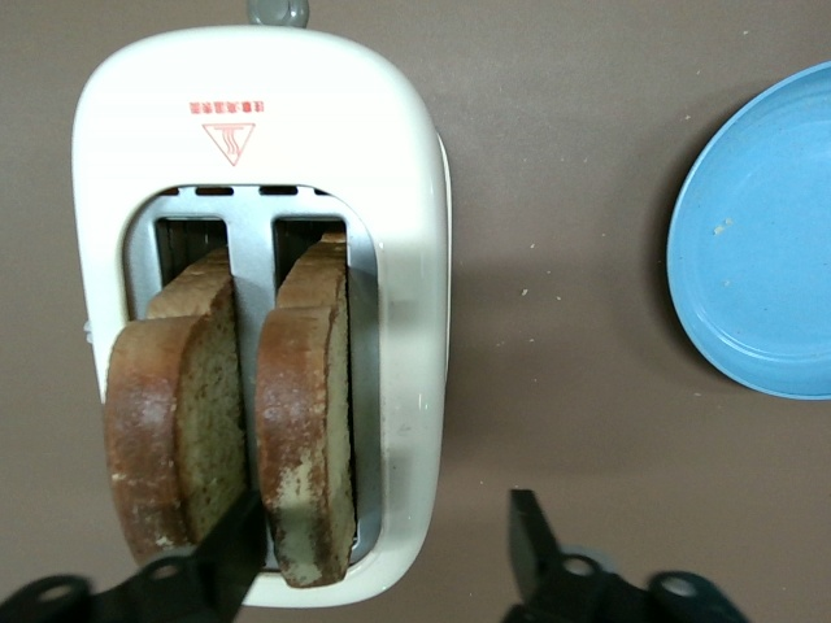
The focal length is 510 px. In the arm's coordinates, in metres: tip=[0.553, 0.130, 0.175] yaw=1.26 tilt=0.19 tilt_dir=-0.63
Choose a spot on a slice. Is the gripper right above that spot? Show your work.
Slice: pixel (174, 438)
Spot straight below the gripper: (394, 471)
Offset right in the picture ≈ -0.054 m
Offset up in the picture ≈ 0.037 m
Picture right, in the arm's axes = (cos(yaw), sin(yaw)) = (cos(1.26), sin(1.26)) = (0.306, 0.952)
Picture up, in the arm's axes = (-sin(yaw), cos(yaw)) = (-0.952, 0.306)
Move = offset right * picture right + offset up * picture up = -0.054 * (0.306, 0.952) + 0.037 * (-0.952, 0.306) = (-0.052, -0.040) m
Goal = tip + move = (0.553, 0.130) + (-0.052, -0.040) = (0.501, 0.090) m
Length of the move = sqrt((-0.052)^2 + (-0.040)^2) = 0.066 m
Lined up (within 0.02 m)? 0.066 >= 0.02, so no
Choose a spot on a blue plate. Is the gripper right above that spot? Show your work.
Blue plate: pixel (748, 252)
Spot straight below the gripper: (394, 471)
Offset right in the picture ≈ 0.205 m
Offset up in the picture ≈ 0.056 m
Picture right, in the arm's axes = (cos(yaw), sin(yaw)) = (cos(1.26), sin(1.26)) = (0.306, 0.952)
Picture up, in the arm's axes = (-sin(yaw), cos(yaw)) = (-0.952, 0.306)
Move = offset right * picture right + offset up * picture up = 0.205 * (0.306, 0.952) + 0.056 * (-0.952, 0.306) = (0.009, 0.212) m
Goal = tip + move = (0.553, 0.130) + (0.009, 0.212) = (0.562, 0.342) m
Length of the move = sqrt(0.009^2 + 0.212^2) = 0.212 m
Lined up (within 0.02 m)? 0.212 >= 0.02, so no
